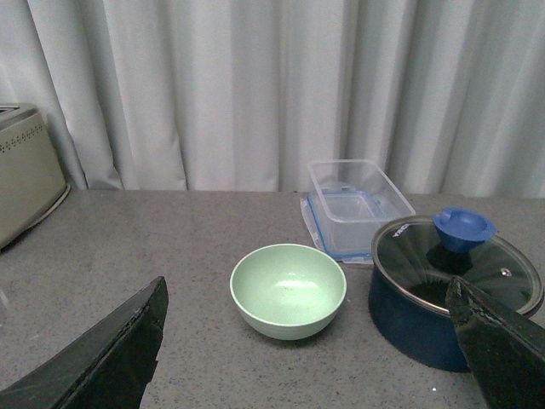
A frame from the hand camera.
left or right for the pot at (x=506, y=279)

That's right.

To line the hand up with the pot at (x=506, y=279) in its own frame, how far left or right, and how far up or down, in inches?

The gripper should go 9.2 inches right and 6.6 inches down.

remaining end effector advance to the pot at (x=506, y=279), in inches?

7.5 inches more.

